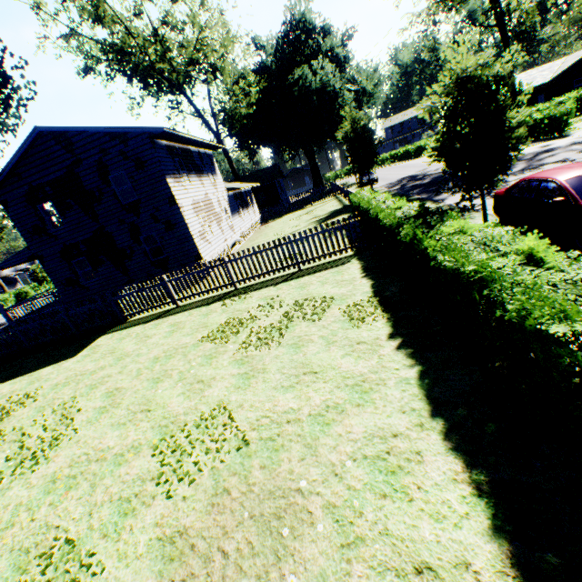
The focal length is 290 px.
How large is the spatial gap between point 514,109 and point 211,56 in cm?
3591

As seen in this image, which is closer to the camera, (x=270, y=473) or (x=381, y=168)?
(x=270, y=473)

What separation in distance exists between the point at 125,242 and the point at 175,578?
17.6m

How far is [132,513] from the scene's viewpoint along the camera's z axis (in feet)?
14.4

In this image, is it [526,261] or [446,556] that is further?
[526,261]

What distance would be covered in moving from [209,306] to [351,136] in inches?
832

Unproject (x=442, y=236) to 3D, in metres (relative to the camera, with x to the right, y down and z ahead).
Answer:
(3.32, -1.19, 6.39)

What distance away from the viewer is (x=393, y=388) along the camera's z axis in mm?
4938

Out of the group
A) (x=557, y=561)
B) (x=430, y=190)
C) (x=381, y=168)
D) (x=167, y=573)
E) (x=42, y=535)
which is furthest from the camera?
(x=381, y=168)

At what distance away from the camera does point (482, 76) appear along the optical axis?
7863 millimetres

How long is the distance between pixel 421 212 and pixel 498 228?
10.4ft

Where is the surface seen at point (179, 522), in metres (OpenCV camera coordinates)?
(-1.53, 3.19, 4.01)

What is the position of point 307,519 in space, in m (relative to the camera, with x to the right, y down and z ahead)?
(0.20, 2.75, 3.50)

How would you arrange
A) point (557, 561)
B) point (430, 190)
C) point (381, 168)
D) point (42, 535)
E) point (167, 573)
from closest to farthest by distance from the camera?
point (557, 561) → point (167, 573) → point (42, 535) → point (430, 190) → point (381, 168)

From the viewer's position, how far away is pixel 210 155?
2408cm

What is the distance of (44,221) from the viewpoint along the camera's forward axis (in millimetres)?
17328

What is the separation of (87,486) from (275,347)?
14.6ft

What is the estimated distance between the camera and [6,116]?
71.8ft

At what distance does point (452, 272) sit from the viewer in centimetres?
496

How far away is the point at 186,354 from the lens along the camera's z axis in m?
8.89

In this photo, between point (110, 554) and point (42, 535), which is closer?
point (110, 554)

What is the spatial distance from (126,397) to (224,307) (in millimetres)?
4890

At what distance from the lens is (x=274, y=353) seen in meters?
7.27
